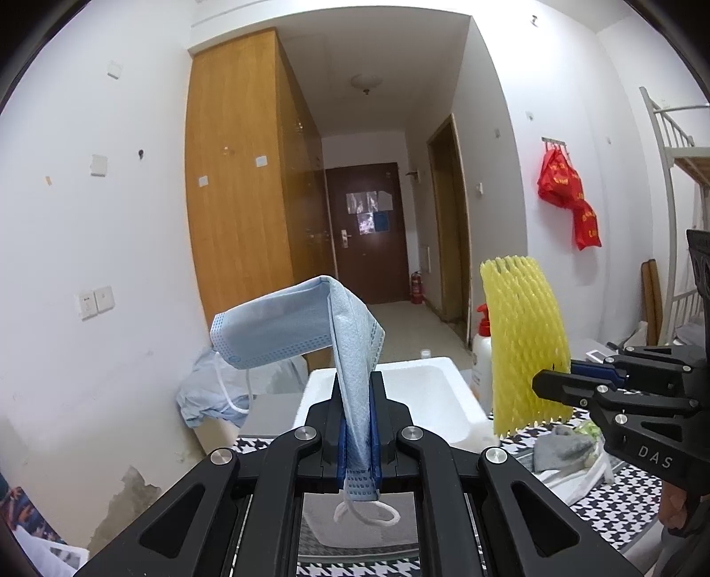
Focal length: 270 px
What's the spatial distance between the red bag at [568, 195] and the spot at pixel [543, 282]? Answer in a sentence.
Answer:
The distance separating the red bag at [568, 195] and the spot at pixel [543, 282] is roughly 57.9 inches.
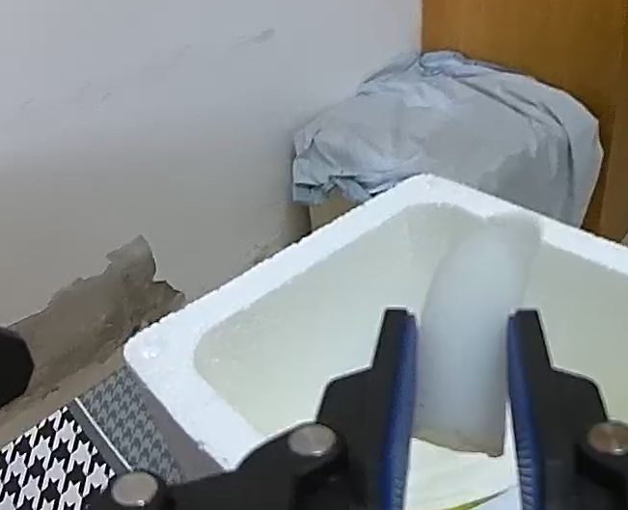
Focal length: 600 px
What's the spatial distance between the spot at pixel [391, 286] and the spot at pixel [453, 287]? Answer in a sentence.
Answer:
The distance separating the spot at pixel [391, 286] and the spot at pixel [453, 287] is roughly 5.8 inches.
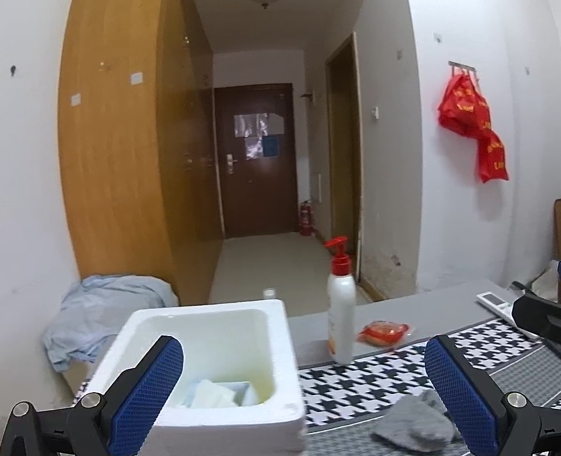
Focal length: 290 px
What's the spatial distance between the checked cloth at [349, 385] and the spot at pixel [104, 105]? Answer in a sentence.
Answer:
The distance separating the checked cloth at [349, 385] and the spot at pixel [104, 105] is roughly 58.8 inches.
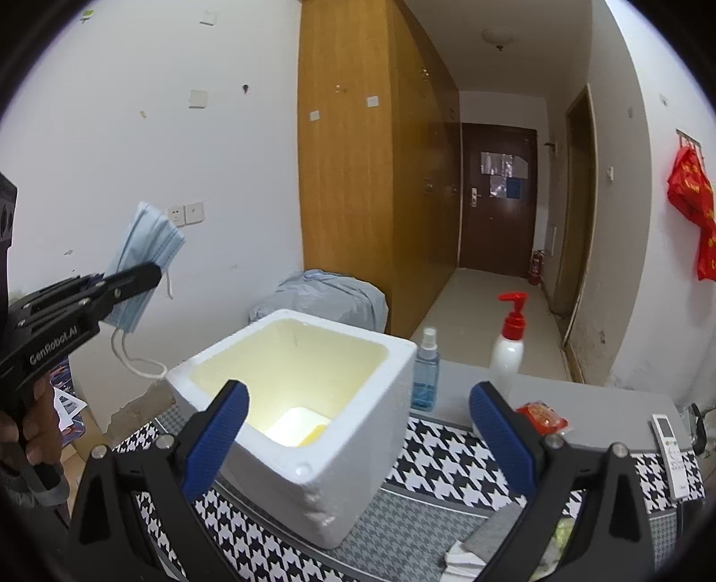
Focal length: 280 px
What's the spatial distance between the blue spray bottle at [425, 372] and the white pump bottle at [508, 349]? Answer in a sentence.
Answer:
The distance separating the blue spray bottle at [425, 372] and the white pump bottle at [508, 349] is roughly 4.8 inches.
